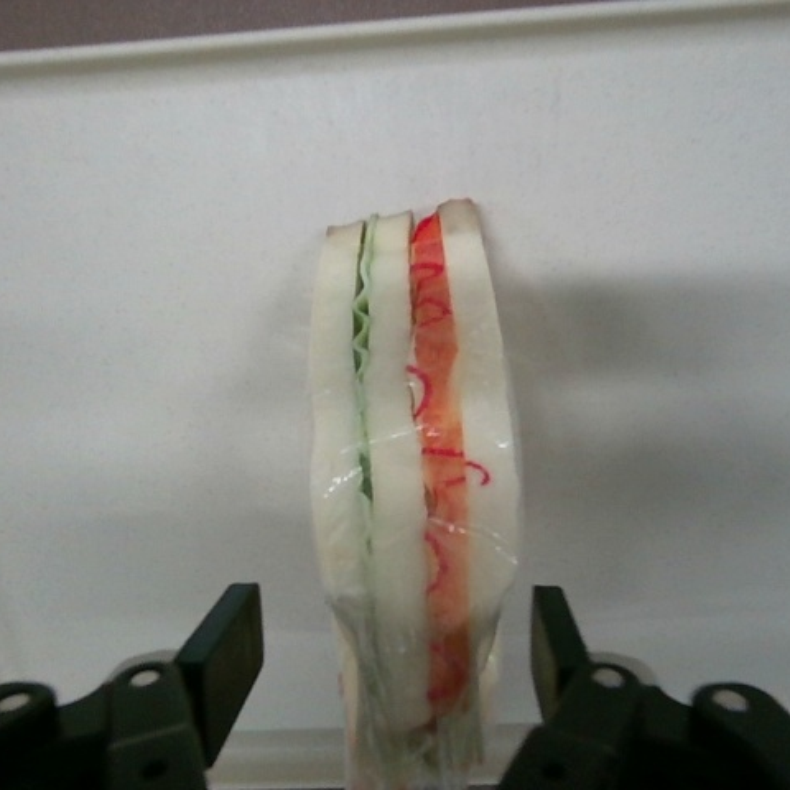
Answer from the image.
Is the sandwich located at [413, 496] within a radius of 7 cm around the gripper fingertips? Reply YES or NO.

YES

